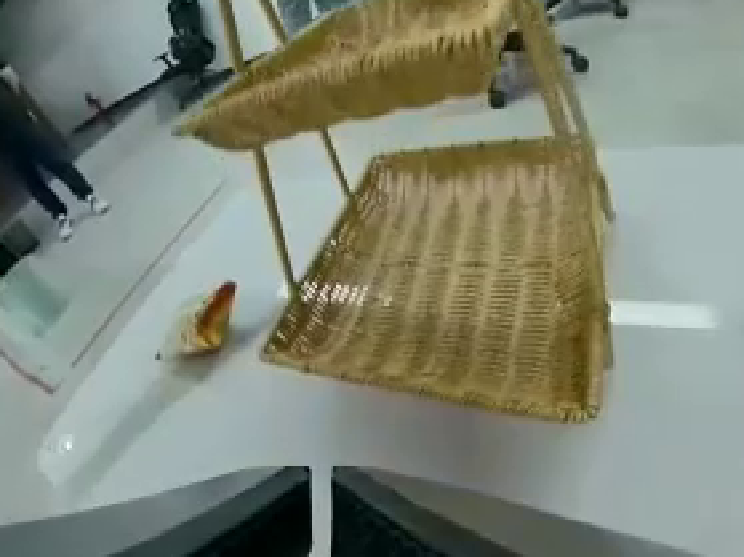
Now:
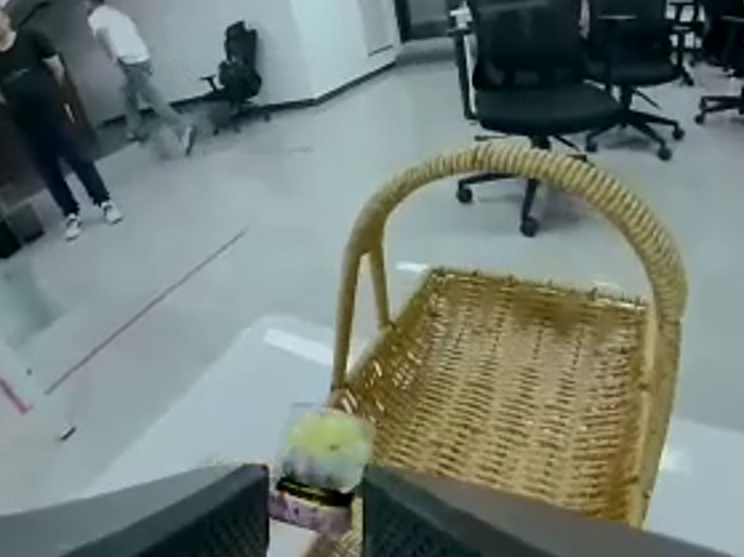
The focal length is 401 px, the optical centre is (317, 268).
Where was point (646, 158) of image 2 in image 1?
[604, 19]
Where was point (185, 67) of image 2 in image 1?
[136, 52]
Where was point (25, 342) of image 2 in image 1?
[42, 334]
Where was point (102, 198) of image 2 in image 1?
[86, 192]
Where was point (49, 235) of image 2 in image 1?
[44, 242]
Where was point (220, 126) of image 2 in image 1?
[184, 99]
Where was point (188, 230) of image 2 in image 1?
[173, 195]
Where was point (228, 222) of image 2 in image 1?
[209, 177]
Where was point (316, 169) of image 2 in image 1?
hidden
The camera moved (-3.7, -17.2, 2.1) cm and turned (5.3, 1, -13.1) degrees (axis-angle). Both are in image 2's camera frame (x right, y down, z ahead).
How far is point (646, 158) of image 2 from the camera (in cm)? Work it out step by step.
Match in image 1: (604, 19)
Lens distortion: too large to triangulate
Estimated depth ≈ 164.2 cm
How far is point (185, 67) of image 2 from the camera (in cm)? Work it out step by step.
Match in image 1: (136, 52)
Lens distortion: too large to triangulate
Estimated depth ≈ 458.4 cm
